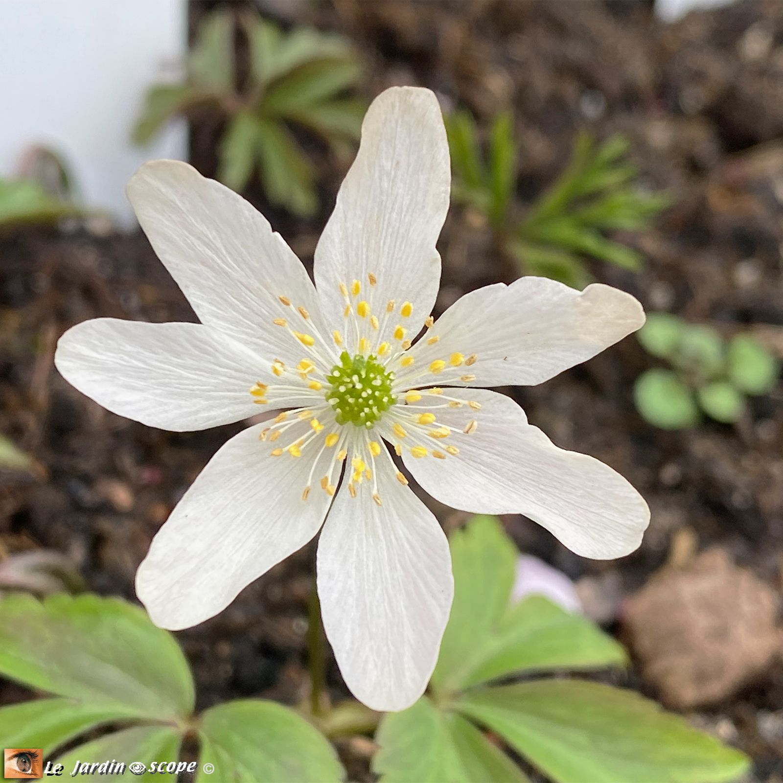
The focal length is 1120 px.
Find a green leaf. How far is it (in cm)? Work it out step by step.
Location: (475, 594)
Endpoints: (449, 690), (494, 518)
Apparent size = sqrt((494 - 449)**2 + (690 - 518)**2) = 178 px
Real size ~ 1.4 cm
Depth = focal length * real size / apparent size = 1120 * 1.4 / 178 = 8.8 cm
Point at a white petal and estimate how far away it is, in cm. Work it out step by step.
Location: (390, 211)
Endpoints: (378, 340), (413, 87)
Apparent size = sqrt((413 - 378)**2 + (340 - 87)**2) = 255 px
Real size ~ 1.6 cm
Depth = focal length * real size / apparent size = 1120 * 1.6 / 255 = 7.0 cm
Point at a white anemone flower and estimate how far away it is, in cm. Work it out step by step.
Location: (351, 403)
Endpoints: (182, 163), (449, 605)
Apparent size = sqrt((449 - 182)**2 + (605 - 163)**2) = 516 px
Real size ~ 3.2 cm
Depth = focal length * real size / apparent size = 1120 * 3.2 / 516 = 6.9 cm
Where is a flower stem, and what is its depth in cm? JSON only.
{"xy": [316, 654], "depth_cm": 7.9}
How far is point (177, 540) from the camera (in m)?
0.067
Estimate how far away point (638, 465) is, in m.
0.121
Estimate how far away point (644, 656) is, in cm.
10.2
